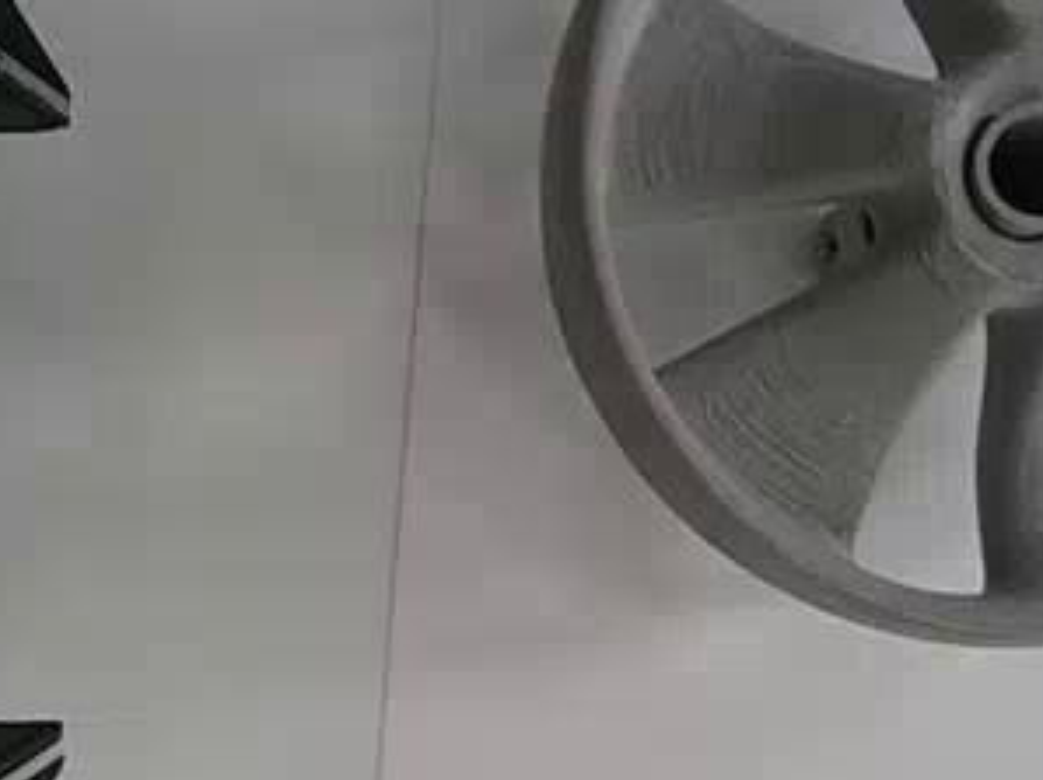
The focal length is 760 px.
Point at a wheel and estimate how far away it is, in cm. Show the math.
Pixel: (978, 180)
Opposite edges: (862, 64), (862, 620)
Span in the image = 620 - 64 = 556 px
True span ~ 17.0 cm
Distance from the camera = focal length * true span / span in the image = 760 * 17.0 / 556 = 23.2 cm
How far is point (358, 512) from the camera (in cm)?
35.0
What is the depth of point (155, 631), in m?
0.357
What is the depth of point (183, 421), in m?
0.358
